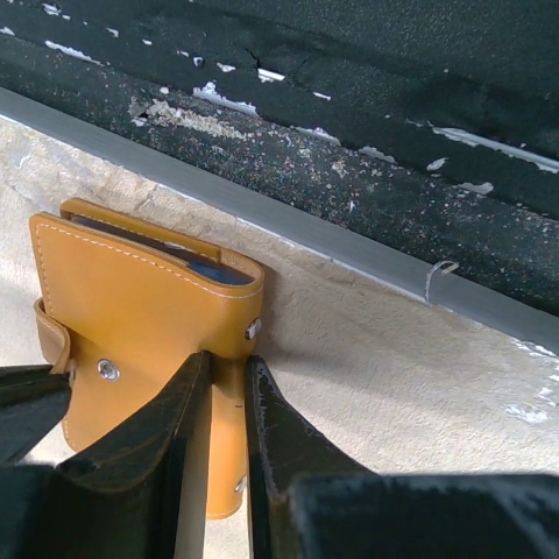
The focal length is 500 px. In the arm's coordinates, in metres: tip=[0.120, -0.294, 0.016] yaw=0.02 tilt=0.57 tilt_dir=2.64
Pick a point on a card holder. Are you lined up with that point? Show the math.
Card holder: pixel (150, 299)
Where the gripper would land: (245, 347)
Offset right in the image: about -0.023 m
Offset up in the image: about 0.018 m
Image right, in the arm's axes = (cos(yaw), sin(yaw)) = (cos(0.02), sin(0.02)) = (1.000, 0.020)
Image up, in the arm's axes = (-sin(yaw), cos(yaw)) = (-0.020, 1.000)
Move = offset right * image right + offset up * image up = -0.023 * (1.000, 0.020) + 0.018 * (-0.020, 1.000) = (-0.023, 0.018) m
Target = tip + move = (0.120, -0.294) + (-0.023, 0.018) = (0.097, -0.276) m
Length of the move = sqrt((-0.023)^2 + 0.018^2) = 0.029 m
Lined up (within 0.02 m)? 0.029 >= 0.02, so no
